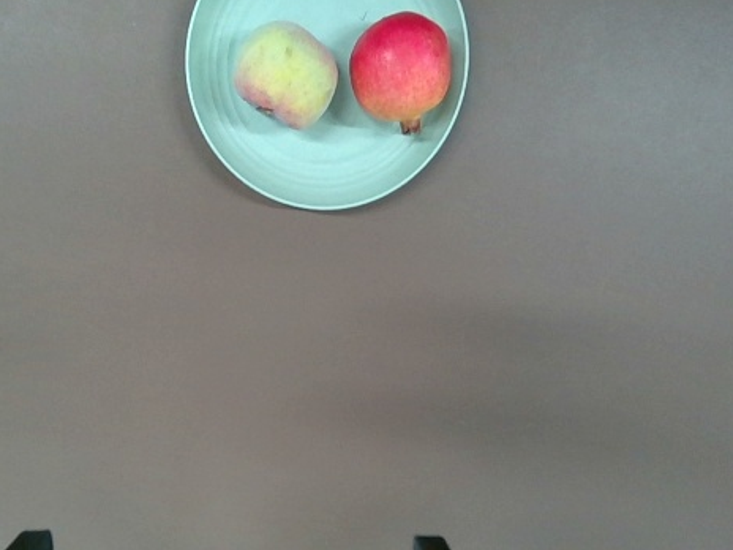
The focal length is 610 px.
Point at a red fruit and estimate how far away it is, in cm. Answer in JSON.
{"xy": [398, 64], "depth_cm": 44.4}
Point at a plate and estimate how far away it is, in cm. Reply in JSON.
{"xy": [346, 161], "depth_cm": 52.9}
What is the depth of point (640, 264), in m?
0.557
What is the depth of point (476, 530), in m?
0.643
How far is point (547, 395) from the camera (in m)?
0.596
